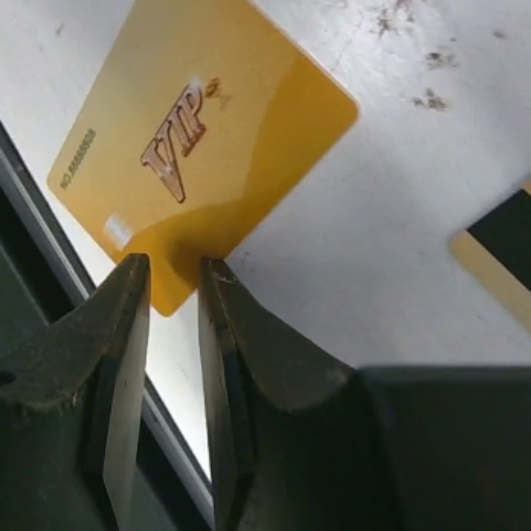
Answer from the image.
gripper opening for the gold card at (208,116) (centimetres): 5.3
